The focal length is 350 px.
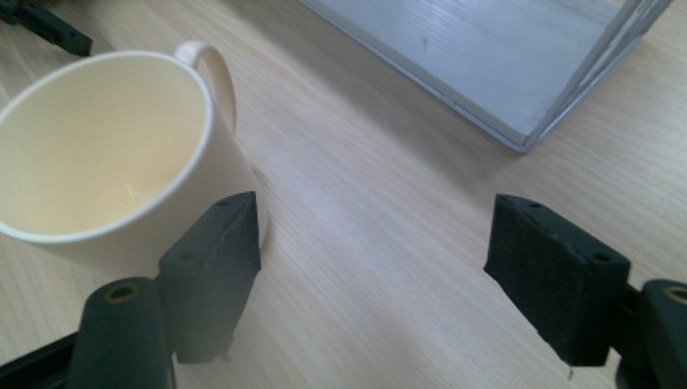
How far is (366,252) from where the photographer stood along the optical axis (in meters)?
0.19

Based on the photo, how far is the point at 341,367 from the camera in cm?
16.6

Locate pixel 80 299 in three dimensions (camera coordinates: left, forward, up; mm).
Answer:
(140, 186, -56)

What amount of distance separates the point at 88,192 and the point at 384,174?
6.08 inches

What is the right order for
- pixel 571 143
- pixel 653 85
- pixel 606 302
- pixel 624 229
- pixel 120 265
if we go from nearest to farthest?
pixel 606 302, pixel 120 265, pixel 624 229, pixel 571 143, pixel 653 85

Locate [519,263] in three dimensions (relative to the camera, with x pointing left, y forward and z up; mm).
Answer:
(-44, 88, -17)

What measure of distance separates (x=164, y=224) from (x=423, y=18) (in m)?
0.23

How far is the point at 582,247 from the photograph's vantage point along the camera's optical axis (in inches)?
2.80

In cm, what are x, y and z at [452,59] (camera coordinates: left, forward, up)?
(-7.4, 23.8, 9.1)

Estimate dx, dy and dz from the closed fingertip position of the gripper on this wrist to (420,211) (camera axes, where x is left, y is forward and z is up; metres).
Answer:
(-0.036, 0.090, -0.004)

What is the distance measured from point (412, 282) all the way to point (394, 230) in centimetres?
3.0

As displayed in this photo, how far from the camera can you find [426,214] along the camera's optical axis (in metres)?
0.20

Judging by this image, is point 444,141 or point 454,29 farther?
point 454,29

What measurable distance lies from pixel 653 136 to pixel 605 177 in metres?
0.05

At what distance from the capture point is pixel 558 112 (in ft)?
0.61

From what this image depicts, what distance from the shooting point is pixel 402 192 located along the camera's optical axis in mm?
209

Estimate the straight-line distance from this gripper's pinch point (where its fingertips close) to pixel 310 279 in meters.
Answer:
0.09

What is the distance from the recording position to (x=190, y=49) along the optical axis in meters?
0.15

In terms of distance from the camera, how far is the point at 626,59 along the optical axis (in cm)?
25.5

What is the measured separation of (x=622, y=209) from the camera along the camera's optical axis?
0.651 ft

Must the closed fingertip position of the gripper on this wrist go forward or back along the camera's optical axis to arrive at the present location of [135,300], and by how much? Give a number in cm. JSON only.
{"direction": "back", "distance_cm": 5.2}

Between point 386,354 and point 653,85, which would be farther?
point 653,85

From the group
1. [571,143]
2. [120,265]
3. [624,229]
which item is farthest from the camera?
[571,143]

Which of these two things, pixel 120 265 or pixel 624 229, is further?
pixel 624 229

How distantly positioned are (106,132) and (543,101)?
244mm

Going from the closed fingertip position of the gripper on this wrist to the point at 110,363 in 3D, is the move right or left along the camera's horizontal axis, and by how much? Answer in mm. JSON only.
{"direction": "left", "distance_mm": 41}

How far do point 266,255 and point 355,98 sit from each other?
0.12 metres
